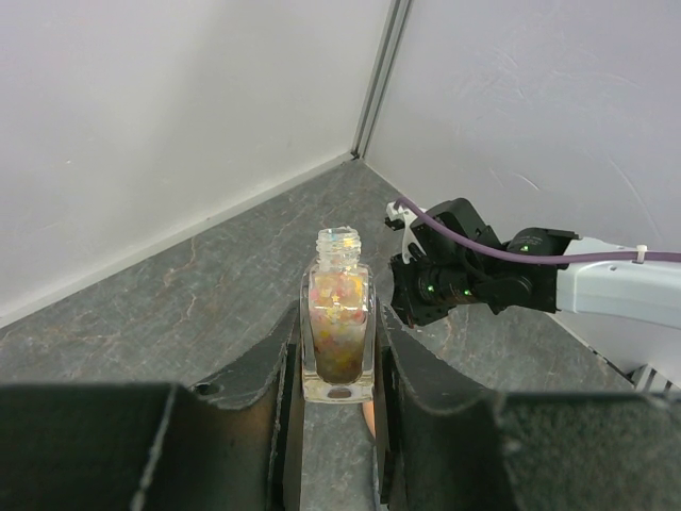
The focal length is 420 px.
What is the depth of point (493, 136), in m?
0.76
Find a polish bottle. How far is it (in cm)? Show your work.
Position in the image: (336, 287)
Edges: (337, 228), (337, 401)
Size in pixels = 401 - 228 = 173 px
Real size ≈ 4.9 cm
Depth = focal length × real size / size in pixels = 420 × 4.9 / 173 = 11.9 cm
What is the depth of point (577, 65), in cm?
61.4
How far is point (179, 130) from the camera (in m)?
0.60
